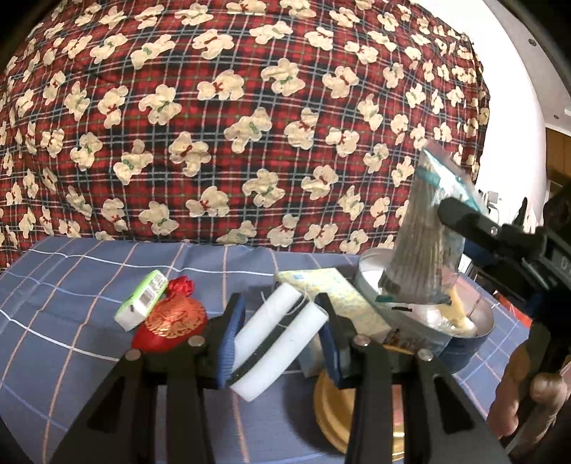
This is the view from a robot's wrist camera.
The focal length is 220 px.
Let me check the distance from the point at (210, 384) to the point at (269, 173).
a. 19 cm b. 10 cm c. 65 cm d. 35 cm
d
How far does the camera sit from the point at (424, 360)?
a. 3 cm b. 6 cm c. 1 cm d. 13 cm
b
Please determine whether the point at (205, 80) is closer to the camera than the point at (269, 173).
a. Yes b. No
a
